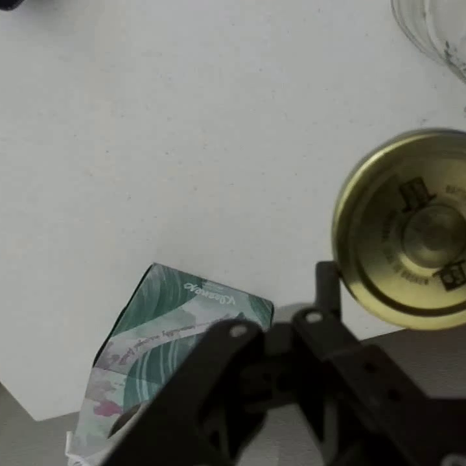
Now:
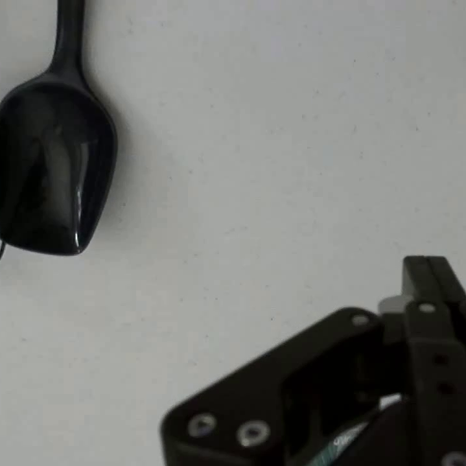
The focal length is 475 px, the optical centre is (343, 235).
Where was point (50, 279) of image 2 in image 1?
out of view
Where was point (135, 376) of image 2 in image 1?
[38, 169]
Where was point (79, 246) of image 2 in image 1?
[11, 4]
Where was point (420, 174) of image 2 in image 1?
[321, 50]
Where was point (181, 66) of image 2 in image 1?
out of view
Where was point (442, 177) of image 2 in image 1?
[340, 61]
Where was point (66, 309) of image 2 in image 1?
out of view
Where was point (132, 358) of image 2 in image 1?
[40, 150]
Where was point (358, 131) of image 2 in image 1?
out of view
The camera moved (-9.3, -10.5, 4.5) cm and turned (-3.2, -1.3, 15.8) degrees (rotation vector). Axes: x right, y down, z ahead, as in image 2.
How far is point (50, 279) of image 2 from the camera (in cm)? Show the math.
Same point in image 1: out of view, so can't triangulate
Estimated depth ≈ 28.4 cm
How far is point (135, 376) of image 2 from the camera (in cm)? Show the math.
Same point in image 1: (38, 169)
Lens distortion: small
Without the rotation = (38, 169) rotated by (3.2, 1.3, -15.8) degrees = (42, 227)
Disparity in y = 227 - 376 = -149 px
Pixels from centre = 227 - 235 = -8 px
Depth = (focal length × move down - pixels from centre × move ahead) / disparity = (475 × (-10.5) - (-8) × 4.5) / (-149) = (-4987.5 - (-36)) / (-149) = -4951.5 / (-149) = 33.2 cm
